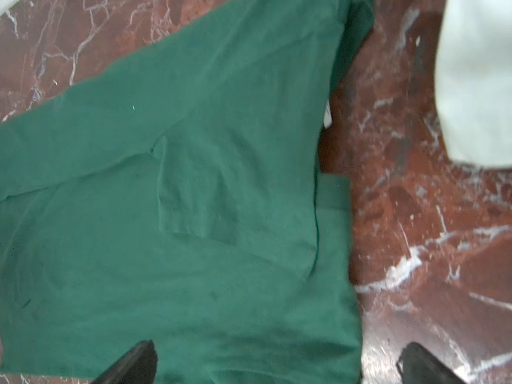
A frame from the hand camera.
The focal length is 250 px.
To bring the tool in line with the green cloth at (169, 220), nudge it left.
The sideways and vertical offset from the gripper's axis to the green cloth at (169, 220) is 11.6 cm to the left and 5.0 cm down.
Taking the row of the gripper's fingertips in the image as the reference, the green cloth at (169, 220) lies above it.
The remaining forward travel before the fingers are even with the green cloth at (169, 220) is 18.8 cm.
